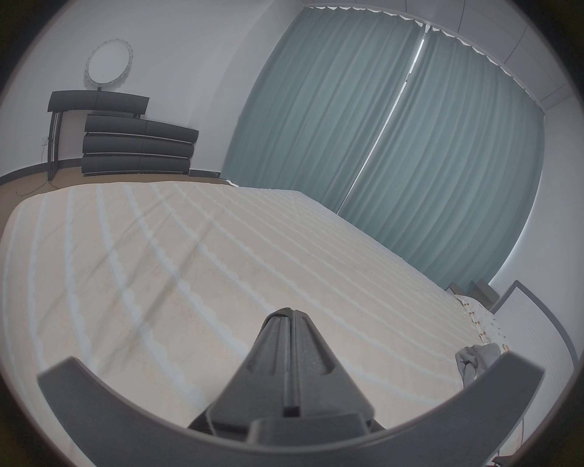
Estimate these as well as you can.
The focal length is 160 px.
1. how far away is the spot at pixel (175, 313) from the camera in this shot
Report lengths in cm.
approx. 15.4 cm
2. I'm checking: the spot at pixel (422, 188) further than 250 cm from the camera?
no
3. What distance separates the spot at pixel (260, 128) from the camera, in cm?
approx. 160.5 cm
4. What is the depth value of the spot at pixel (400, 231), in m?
approx. 1.201 m
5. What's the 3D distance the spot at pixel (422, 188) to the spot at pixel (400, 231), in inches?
approx. 16.4 in
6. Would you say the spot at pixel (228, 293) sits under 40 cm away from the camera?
yes
